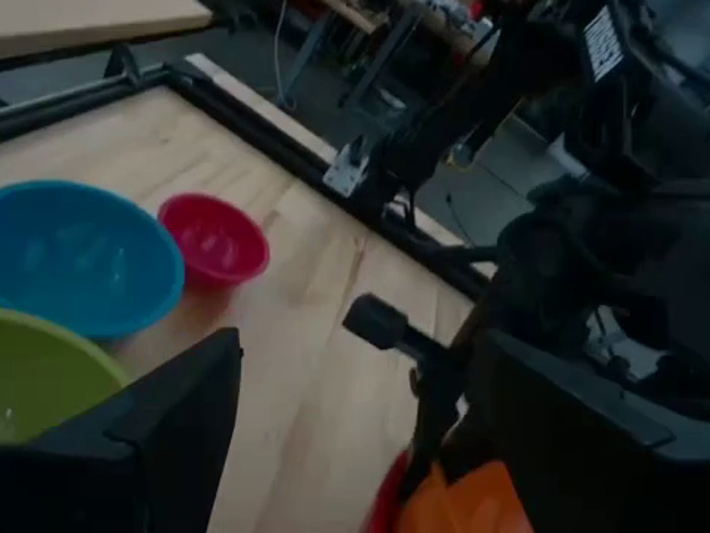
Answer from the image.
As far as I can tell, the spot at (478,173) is 4442 mm from the camera.
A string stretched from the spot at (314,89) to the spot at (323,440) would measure 3524 mm.
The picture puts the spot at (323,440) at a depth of 435 mm.
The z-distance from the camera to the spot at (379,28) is 3006 mm.
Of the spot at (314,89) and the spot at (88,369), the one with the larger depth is the spot at (314,89).
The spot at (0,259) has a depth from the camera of 326 mm.
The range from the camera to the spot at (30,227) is 356 mm.
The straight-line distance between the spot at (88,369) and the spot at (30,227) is 152 mm.
